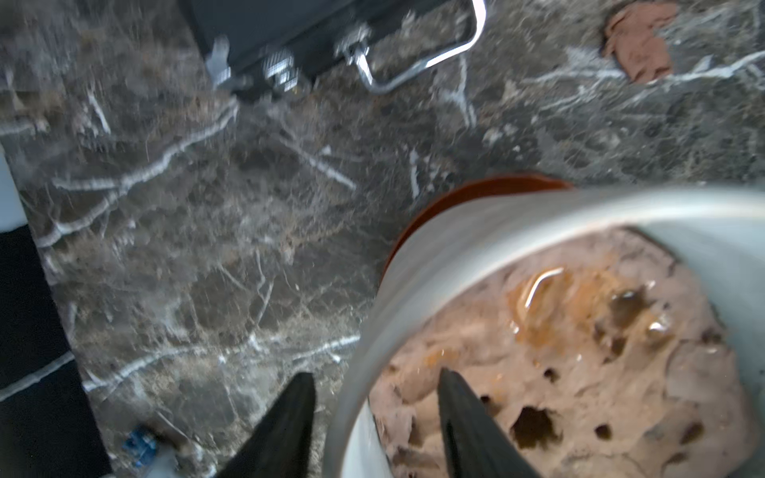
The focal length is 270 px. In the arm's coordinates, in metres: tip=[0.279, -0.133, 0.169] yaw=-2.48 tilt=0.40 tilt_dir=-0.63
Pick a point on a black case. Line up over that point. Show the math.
Black case: at (261, 27)
Going straight down, the gripper lands at: (395, 275)
Gap right in the image ≈ -0.087 m
Gap up in the image ≈ 0.172 m
Image right, in the arm's axes = (cos(yaw), sin(yaw)) = (cos(-2.48), sin(-2.48)) = (-0.789, -0.614)
Image up, in the arm's axes = (-sin(yaw), cos(yaw)) = (0.614, -0.789)
Move = gap right * image right + gap up * image up = -0.087 * (-0.789, -0.614) + 0.172 * (0.614, -0.789) = (0.174, -0.082) m
New position = tip + move = (0.279, -0.133) + (0.174, -0.082) = (0.453, -0.215) m
Length of the move = sqrt(0.174^2 + (-0.082)^2) = 0.192 m
Lined up already (within 0.02 m)? 0.192 >= 0.02, so no
